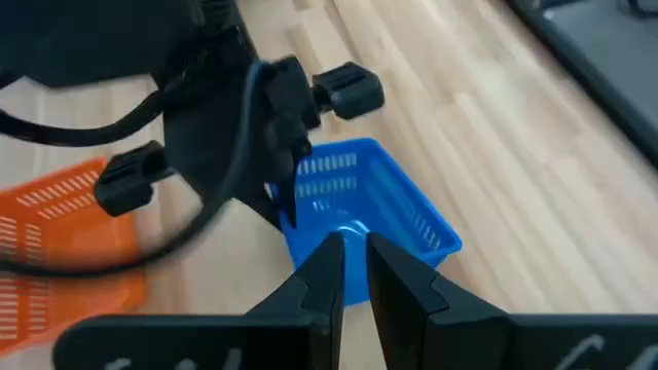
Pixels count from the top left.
To tow the orange basket near (58, 230) toward the nearer side edge of the picture, do you pull it right? no
If this photo were printed on thin paper, held up to a light and viewed from the back, on which side would the orange basket near (58, 230) be: right or left? right
